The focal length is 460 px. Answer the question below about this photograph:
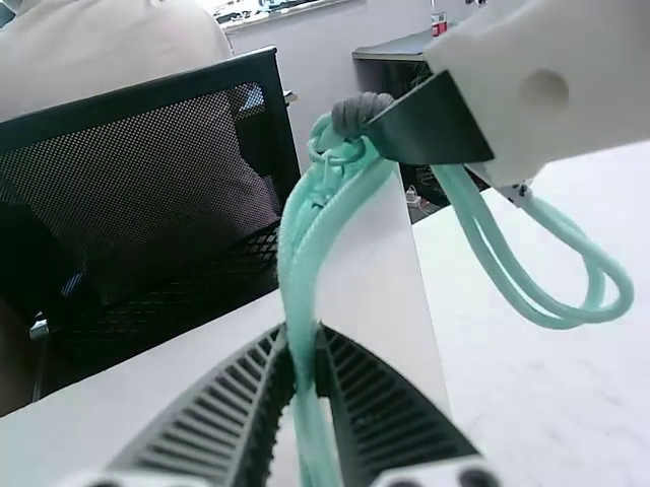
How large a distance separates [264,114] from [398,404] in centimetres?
63.8

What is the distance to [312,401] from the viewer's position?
123 mm

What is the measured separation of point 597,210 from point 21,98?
70.2 centimetres

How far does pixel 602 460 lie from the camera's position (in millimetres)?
246

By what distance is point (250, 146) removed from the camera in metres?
0.706

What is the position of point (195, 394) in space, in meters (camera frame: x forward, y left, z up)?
(0.099, 0.028, -0.033)

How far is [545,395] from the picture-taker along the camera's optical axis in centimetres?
28.4

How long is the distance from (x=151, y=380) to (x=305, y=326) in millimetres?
327

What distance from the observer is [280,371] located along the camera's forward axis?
11.3 cm

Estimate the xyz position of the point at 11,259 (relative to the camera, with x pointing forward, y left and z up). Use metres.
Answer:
(0.664, 0.453, -0.025)

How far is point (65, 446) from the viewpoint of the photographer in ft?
1.194

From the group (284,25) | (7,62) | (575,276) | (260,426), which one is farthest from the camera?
(284,25)

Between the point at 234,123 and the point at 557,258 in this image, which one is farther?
the point at 234,123

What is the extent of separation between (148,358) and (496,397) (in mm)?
301

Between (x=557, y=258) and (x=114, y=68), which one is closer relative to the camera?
(x=557, y=258)

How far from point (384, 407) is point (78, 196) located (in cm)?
66.8

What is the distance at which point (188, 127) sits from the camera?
66.1 centimetres

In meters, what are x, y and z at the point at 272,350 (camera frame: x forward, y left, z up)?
(0.115, 0.013, -0.027)

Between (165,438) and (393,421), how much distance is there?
0.144 feet

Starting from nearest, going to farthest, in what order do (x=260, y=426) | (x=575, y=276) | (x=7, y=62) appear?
(x=260, y=426)
(x=575, y=276)
(x=7, y=62)

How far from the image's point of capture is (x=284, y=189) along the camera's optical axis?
772mm

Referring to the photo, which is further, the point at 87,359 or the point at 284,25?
the point at 284,25

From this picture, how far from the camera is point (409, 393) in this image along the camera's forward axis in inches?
3.78
